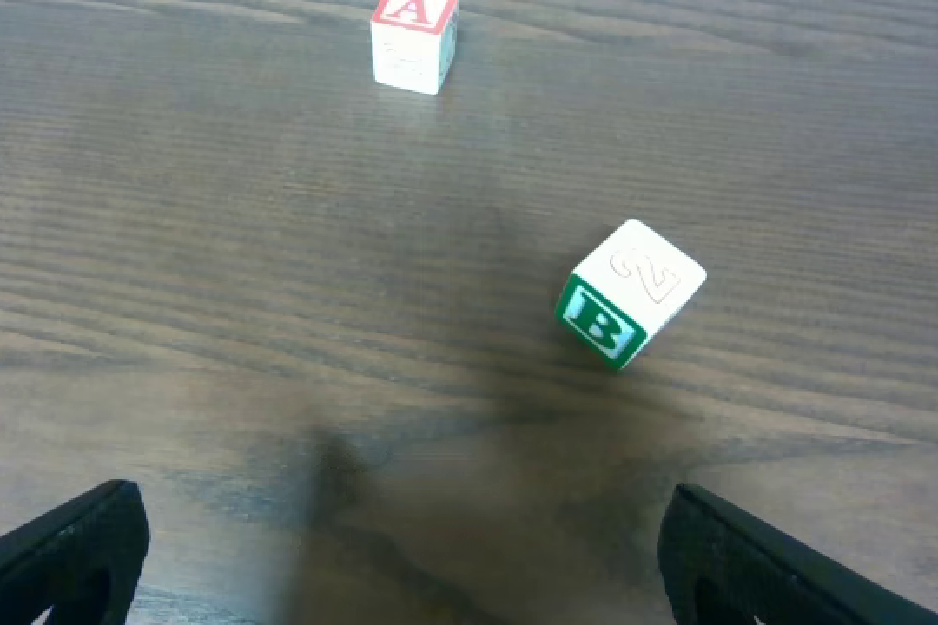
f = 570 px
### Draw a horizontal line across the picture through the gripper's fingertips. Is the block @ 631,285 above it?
Yes.

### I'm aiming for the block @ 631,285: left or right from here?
Right, as far as I can tell.

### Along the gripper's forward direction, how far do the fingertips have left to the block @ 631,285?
Approx. 0.087 m.

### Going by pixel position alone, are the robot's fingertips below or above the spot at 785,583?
In the picture, the robot's fingertips are above the spot at 785,583.

